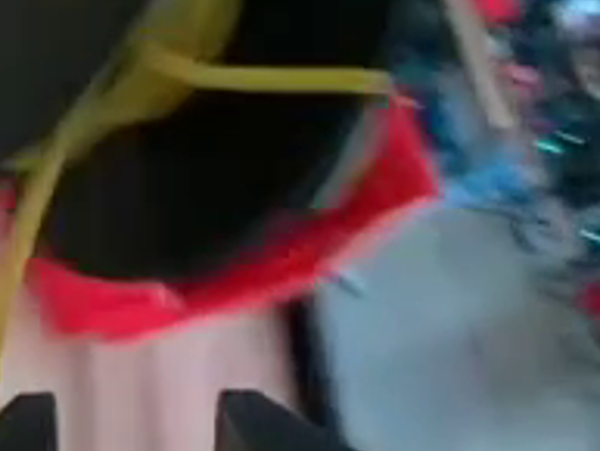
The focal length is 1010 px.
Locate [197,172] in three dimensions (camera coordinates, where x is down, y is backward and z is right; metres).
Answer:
(-0.006, -0.113, -0.012)

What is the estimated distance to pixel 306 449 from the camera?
0.290 feet

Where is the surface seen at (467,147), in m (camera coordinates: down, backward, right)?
(-0.251, -3.538, 0.514)

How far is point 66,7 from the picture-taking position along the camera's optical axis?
92 mm

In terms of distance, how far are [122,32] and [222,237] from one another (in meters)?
0.029

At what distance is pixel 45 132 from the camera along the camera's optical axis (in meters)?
0.090

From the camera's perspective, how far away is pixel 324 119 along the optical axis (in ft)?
0.359

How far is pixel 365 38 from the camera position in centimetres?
11.3

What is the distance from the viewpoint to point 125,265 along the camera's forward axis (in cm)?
11.4

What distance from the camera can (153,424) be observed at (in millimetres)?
413

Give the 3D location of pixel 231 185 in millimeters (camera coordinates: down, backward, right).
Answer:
(-4, -111, -8)

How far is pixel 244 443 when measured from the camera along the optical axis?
0.299 feet

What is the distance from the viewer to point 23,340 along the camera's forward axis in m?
0.344
